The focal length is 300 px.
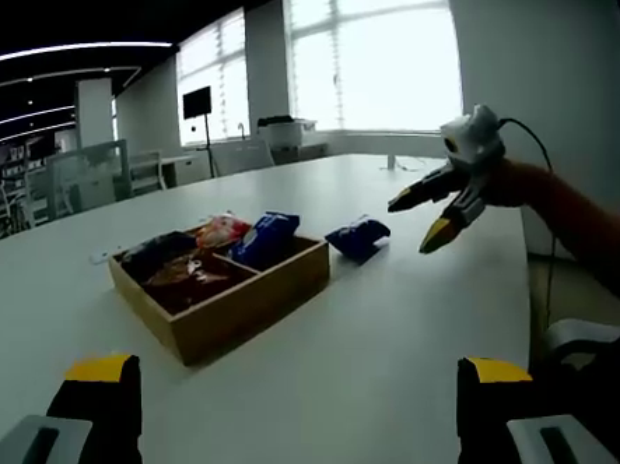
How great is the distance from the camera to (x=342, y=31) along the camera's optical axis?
89.83 inches

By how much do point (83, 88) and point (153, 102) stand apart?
1480 millimetres

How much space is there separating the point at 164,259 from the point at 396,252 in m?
0.310

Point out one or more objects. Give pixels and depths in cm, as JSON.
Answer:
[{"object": "Oreo packet", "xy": [360, 238], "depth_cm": 38.8}]

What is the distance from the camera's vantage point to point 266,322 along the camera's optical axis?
27.2cm

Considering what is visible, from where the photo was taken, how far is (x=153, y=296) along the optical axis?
25.0cm

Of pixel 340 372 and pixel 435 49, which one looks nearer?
pixel 340 372

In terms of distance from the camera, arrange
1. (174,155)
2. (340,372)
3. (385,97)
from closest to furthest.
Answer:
(340,372) < (385,97) < (174,155)

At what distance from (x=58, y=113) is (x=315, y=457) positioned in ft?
23.594

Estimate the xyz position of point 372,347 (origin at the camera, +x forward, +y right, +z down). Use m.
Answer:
(0.231, 0.054, 0.097)

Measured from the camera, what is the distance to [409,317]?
0.265 m

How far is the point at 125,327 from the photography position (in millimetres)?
251

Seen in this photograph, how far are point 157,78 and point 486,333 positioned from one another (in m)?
5.660

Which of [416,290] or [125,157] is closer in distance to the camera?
[416,290]

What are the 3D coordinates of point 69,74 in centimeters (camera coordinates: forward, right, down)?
(327.1, -419.8, -276.9)

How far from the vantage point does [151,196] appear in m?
0.967

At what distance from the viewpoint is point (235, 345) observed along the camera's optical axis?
238mm

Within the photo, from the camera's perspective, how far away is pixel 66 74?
3201mm
